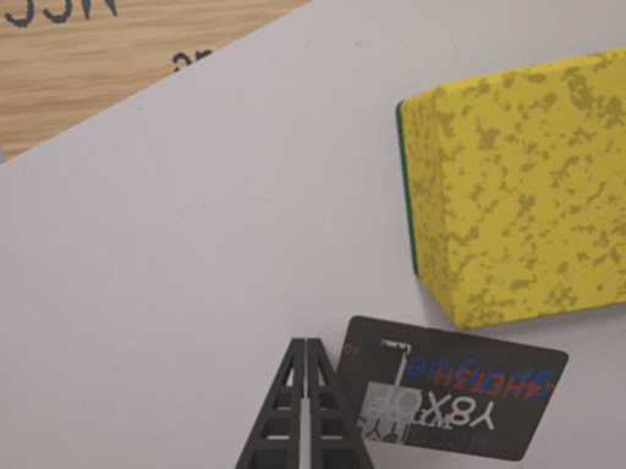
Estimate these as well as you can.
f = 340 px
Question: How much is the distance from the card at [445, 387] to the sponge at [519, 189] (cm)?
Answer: ~9.1 cm

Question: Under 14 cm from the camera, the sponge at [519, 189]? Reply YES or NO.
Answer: YES

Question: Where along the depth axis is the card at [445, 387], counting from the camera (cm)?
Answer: Maybe 13.2 cm.

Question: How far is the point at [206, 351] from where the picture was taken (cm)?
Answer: 12.8 cm, roughly.

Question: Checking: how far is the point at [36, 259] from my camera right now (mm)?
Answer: 117 mm.

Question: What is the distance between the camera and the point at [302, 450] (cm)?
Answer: The camera is 14.1 cm from the point at [302, 450].

